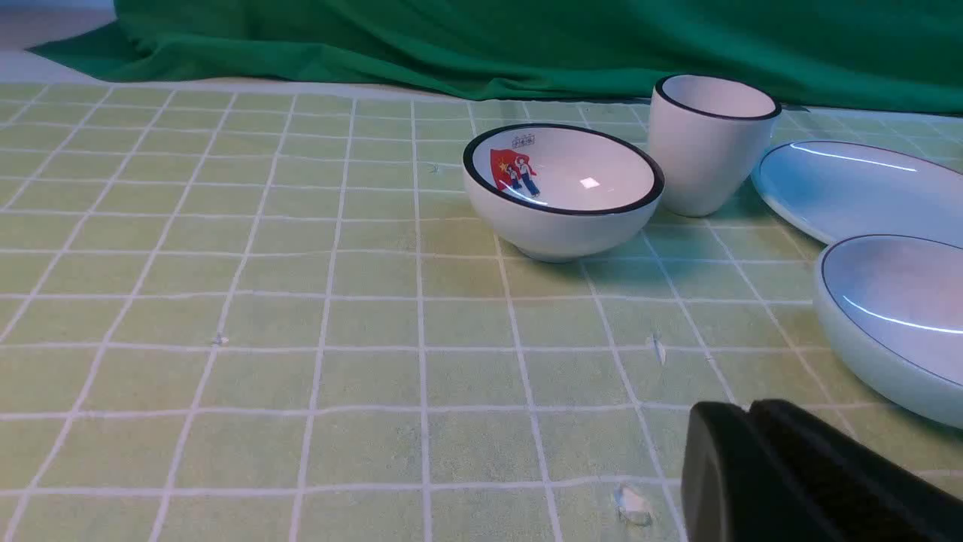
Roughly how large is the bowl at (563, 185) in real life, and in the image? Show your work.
Real size ≈ 10.3 cm
Opposite edges: (467, 193), (661, 193)
Size in the image = 661 - 467 = 194 px
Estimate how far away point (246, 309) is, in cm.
33.5
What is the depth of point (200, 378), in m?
0.295
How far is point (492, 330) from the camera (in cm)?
33.6
